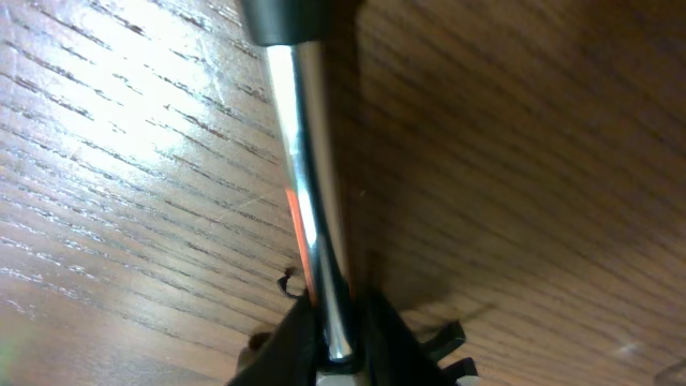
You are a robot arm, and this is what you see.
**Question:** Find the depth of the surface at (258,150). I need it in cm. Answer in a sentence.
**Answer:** The surface at (258,150) appears at a camera distance of 7.0 centimetres.

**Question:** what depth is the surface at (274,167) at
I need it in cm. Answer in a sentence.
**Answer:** From where the picture was taken, the surface at (274,167) is about 7.2 centimetres away.

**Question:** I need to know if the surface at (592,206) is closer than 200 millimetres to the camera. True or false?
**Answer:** true

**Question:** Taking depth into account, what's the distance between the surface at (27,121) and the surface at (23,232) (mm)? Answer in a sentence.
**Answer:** The distance of the surface at (27,121) from the surface at (23,232) is about 33 millimetres.

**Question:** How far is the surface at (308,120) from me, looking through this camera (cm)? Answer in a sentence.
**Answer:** In camera coordinates, the surface at (308,120) has a depth of 5.9 centimetres.

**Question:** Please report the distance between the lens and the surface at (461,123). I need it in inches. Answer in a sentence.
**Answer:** From the lens, the surface at (461,123) is about 2.6 inches away.

